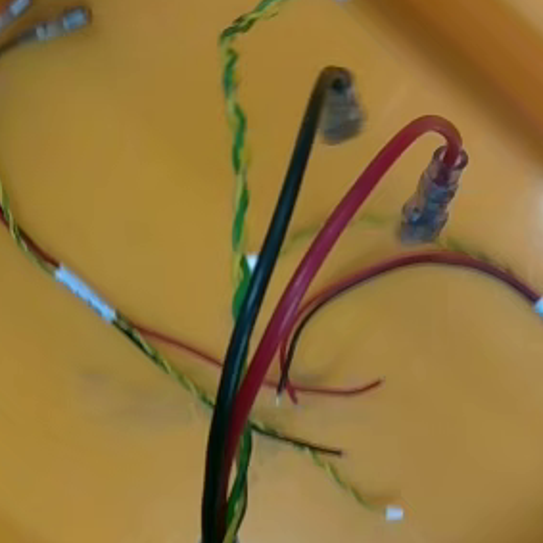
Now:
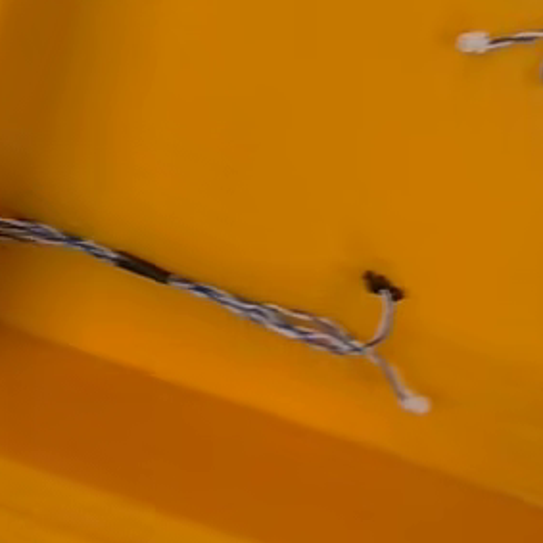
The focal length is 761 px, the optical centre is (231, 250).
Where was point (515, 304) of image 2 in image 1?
out of view
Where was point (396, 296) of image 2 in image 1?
out of view
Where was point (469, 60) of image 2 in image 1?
out of view
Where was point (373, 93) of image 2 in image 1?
out of view
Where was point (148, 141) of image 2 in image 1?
out of view
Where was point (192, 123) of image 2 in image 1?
out of view
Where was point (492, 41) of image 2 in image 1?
out of view
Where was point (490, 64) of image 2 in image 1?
out of view
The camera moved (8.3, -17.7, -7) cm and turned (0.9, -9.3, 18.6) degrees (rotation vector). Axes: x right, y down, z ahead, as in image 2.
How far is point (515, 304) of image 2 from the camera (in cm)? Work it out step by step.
Same point in image 1: out of view, so can't triangulate
Estimated depth ≈ 25.0 cm
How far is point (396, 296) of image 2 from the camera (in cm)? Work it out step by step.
Same point in image 1: out of view, so can't triangulate
Estimated depth ≈ 24.4 cm
